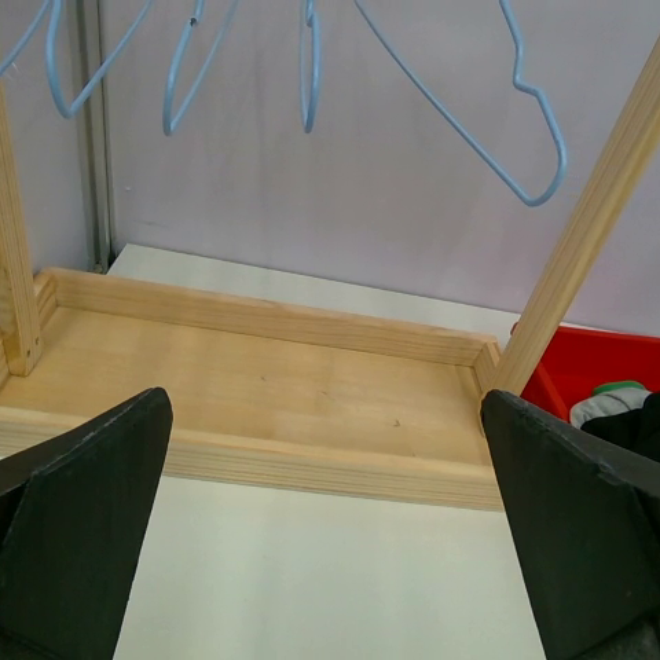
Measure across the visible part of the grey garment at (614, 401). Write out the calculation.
Real size ≈ 8.4 cm
Endpoints: (569, 417), (647, 391)
Apparent size = sqrt((647 - 569)^2 + (417 - 391)^2) = 82 px
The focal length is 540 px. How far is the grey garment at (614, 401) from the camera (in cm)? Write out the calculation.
Distance from the camera = focal length * real size / apparent size = 540 * 8.4 / 82 = 55.3 cm
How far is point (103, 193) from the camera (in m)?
0.730
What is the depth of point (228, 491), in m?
0.503
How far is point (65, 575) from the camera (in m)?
0.091
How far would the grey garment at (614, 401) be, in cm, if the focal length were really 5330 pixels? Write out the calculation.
Distance from the camera = focal length * real size / apparent size = 5330 * 8.4 / 82 = 546.0 cm
